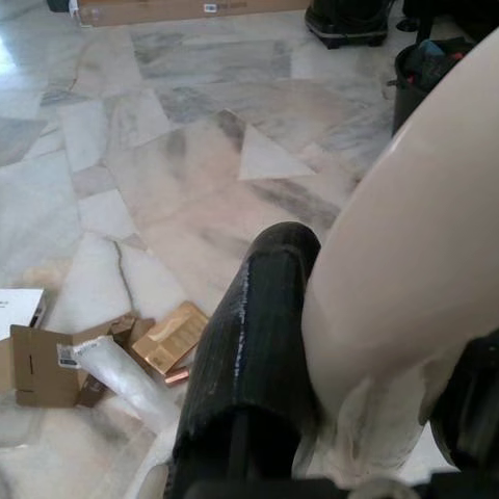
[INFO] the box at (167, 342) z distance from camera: 0.816 m
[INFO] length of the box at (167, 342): 0.137 m
